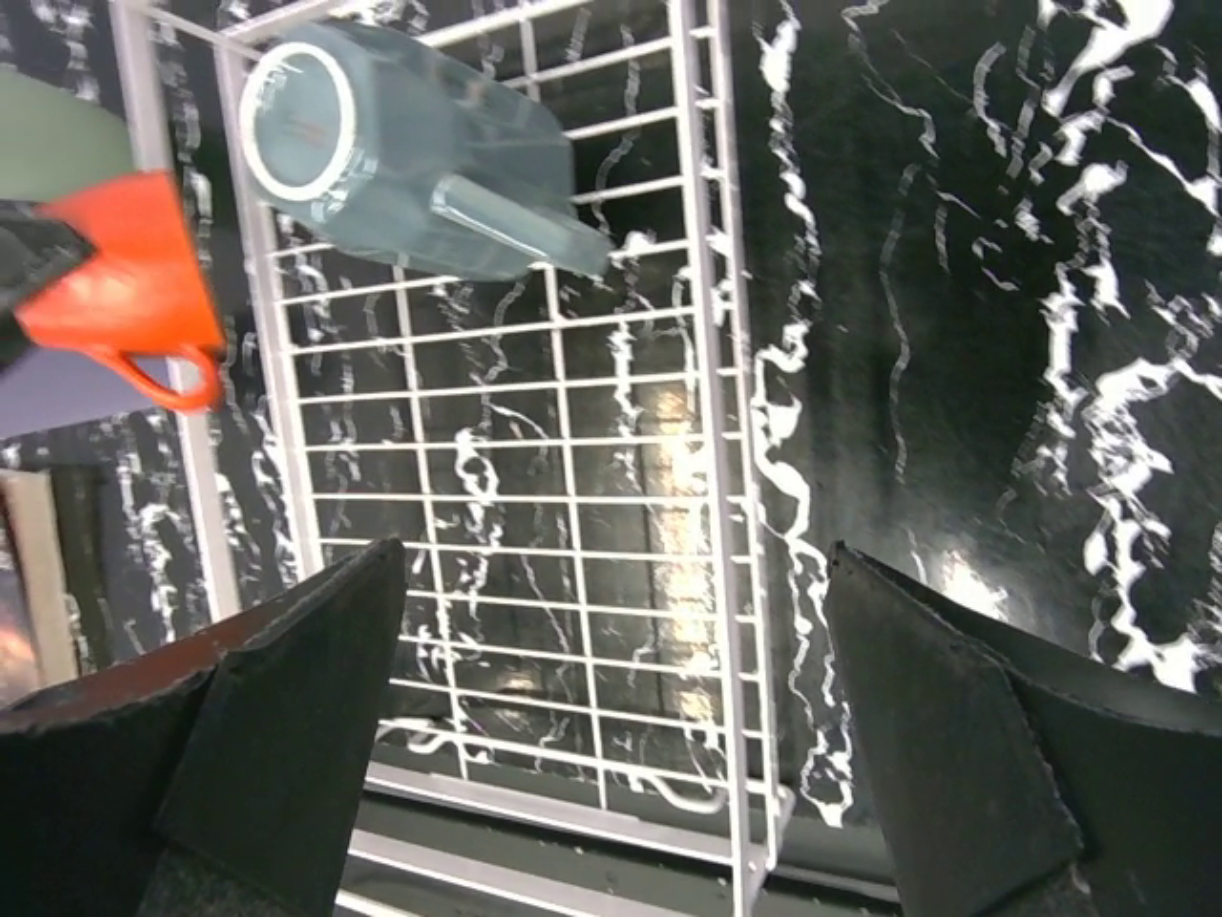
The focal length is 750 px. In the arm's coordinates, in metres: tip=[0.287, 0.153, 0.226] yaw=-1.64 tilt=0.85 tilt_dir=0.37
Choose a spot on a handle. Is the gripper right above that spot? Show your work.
Handle: pixel (205, 392)
Going straight down, the gripper lands at: (818, 456)
Gap right in the image ≈ -0.177 m
Gap up in the image ≈ 0.033 m
Image right, in the arm's axes = (cos(yaw), sin(yaw)) = (cos(-1.64), sin(-1.64)) = (-0.069, -0.998)
Image up, in the arm's axes = (-sin(yaw), cos(yaw)) = (0.998, -0.069)
Move = gap right × image right + gap up × image up = -0.177 × (-0.069, -0.998) + 0.033 × (0.998, -0.069) = (0.045, 0.174) m
Target = tip + move = (0.287, 0.153) + (0.045, 0.174) = (0.332, 0.327) m
Length of the move = √(0.045² + 0.174²) = 0.180 m
Lined up (within 0.02 m)? 0.180 ≥ 0.02, so no
